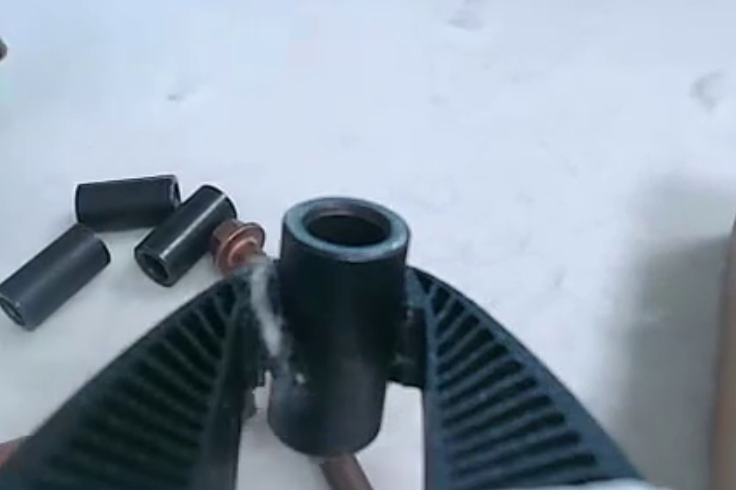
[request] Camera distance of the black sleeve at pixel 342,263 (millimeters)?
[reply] around 114 mm
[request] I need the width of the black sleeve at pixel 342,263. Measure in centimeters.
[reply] around 2.3 cm
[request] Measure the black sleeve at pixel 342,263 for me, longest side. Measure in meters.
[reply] around 0.042 m
